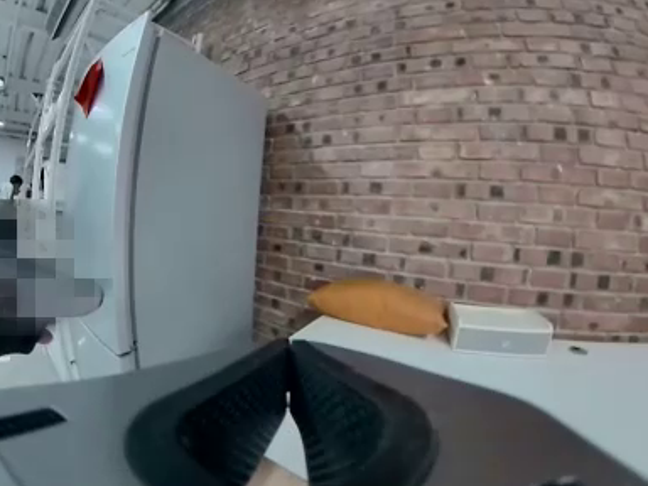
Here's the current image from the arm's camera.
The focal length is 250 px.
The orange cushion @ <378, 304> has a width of 0.127 m.
